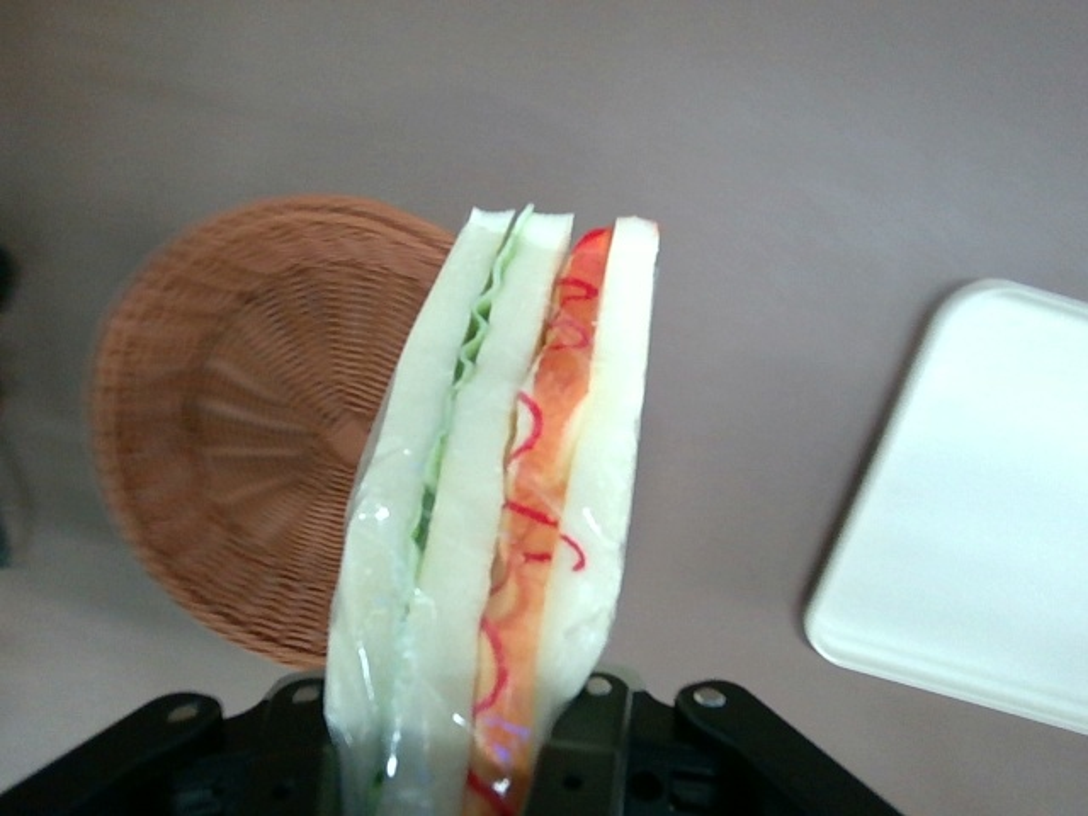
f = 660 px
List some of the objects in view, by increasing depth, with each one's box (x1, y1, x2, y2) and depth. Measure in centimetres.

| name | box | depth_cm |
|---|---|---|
| brown wicker basket | [90, 197, 452, 668] | 41.9 |
| white plastic tray | [806, 280, 1088, 733] | 43.3 |

